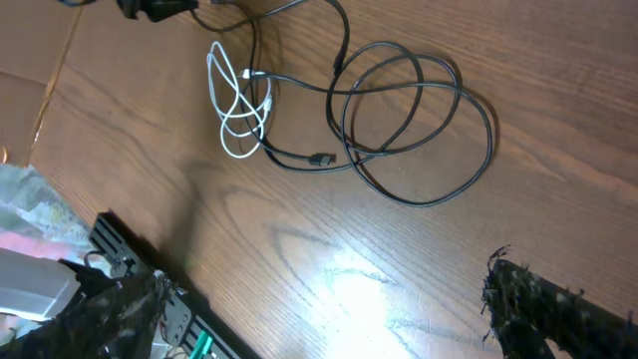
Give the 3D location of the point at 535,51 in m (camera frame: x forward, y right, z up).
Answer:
(0.328, 0.225, 0.129)

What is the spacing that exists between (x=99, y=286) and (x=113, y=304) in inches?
17.00

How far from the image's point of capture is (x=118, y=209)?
2.026 ft

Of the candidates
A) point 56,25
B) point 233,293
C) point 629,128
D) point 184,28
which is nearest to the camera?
point 629,128

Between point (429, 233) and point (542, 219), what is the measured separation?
109 millimetres

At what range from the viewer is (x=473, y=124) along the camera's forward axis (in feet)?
1.146

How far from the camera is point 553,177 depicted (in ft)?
1.028

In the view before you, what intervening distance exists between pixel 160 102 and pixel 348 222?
0.414 m

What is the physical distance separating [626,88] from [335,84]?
29.4 cm

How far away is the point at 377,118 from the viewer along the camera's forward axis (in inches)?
15.67

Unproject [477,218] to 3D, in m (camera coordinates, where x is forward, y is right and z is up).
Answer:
(0.341, 0.171, -0.044)

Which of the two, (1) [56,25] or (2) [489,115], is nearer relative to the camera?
(2) [489,115]

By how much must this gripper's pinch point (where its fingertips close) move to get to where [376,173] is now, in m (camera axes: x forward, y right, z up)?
(0.299, 0.074, 0.041)

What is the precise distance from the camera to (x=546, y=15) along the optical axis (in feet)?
1.069

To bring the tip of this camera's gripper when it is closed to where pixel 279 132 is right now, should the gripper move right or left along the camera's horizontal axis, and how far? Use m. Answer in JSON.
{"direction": "left", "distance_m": 0.051}

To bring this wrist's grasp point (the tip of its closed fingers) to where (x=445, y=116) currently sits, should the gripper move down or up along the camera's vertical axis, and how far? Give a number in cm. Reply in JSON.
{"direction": "up", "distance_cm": 10.4}

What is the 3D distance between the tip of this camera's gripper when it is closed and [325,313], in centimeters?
34.5

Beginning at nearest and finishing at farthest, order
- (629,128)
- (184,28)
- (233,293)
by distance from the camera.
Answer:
(629,128), (233,293), (184,28)

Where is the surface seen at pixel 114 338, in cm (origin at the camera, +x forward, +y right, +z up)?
(7.7, -4.8, -3.8)

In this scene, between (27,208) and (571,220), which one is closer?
(571,220)

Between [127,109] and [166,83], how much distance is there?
0.383 ft

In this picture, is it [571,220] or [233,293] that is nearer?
[571,220]

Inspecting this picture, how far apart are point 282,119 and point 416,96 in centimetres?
18.5

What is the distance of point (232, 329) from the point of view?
475 mm

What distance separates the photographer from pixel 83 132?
0.691 m

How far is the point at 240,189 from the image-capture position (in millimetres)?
486

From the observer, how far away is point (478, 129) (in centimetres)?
34.7
